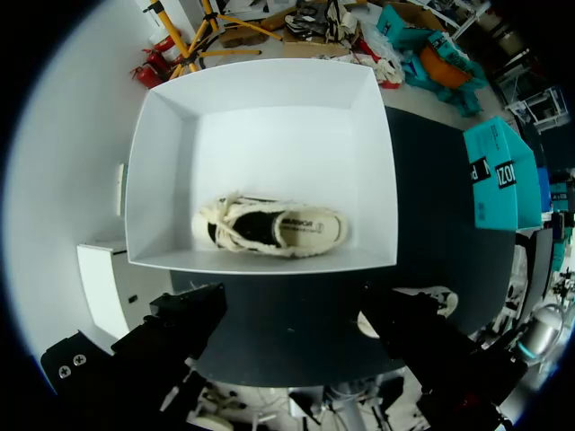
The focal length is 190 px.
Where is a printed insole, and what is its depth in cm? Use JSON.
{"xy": [306, 229], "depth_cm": 31.8}
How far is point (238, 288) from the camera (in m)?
0.344
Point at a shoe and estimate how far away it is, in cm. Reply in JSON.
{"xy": [236, 224], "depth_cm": 28.2}
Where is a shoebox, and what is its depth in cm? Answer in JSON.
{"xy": [226, 129], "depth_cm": 34.0}
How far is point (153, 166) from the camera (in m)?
0.264
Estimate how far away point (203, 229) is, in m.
0.294
